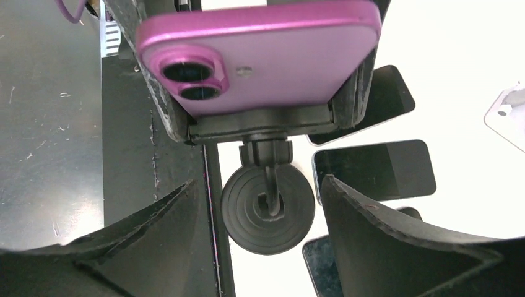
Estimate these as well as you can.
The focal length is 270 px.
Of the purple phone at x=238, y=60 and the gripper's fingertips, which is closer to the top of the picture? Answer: the purple phone at x=238, y=60
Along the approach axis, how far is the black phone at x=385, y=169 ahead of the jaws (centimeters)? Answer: around 11 centimeters
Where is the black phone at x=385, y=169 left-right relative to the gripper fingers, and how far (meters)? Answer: right by 0.15 meters
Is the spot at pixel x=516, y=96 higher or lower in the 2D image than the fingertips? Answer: higher
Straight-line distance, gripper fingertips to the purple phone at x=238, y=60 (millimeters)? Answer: around 82 millimeters
